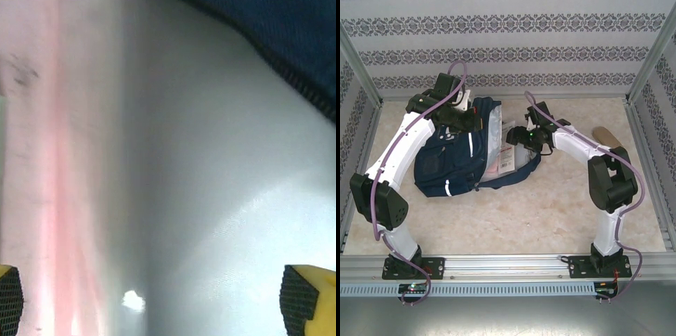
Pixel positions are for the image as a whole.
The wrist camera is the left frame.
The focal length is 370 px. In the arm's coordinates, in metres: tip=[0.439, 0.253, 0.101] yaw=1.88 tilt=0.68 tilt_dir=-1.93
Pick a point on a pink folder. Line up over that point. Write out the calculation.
Pink folder: pixel (24, 105)
Spot straight below the gripper: (255, 213)
Gap right in the picture ≈ -0.091 m
Gap up in the picture ≈ 0.050 m
Picture right, in the arm's axes = (cos(yaw), sin(yaw)) = (cos(1.88), sin(1.88)) = (-0.304, 0.953)
Picture up, in the arm's axes = (-sin(yaw), cos(yaw)) = (-0.953, -0.304)
Move = gap right × picture right + gap up × picture up = -0.091 × (-0.304, 0.953) + 0.050 × (-0.953, -0.304) = (-0.020, -0.102) m
New position = tip + move = (0.439, 0.253) + (-0.020, -0.102) = (0.419, 0.151) m
Length of the move = √((-0.020)² + (-0.102)²) = 0.104 m
Lined up before moving (within 0.02 m)? 0.104 ≥ 0.02, so no
